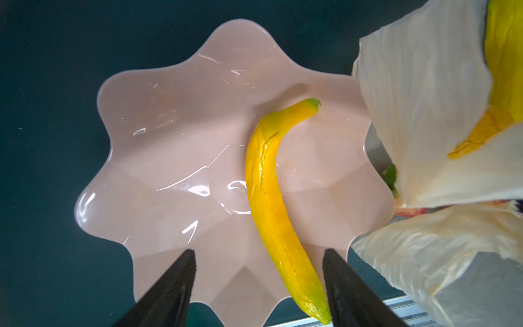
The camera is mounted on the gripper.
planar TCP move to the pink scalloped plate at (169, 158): left by 0.084 m / up by 0.010 m
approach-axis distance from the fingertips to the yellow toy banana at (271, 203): 0.085 m
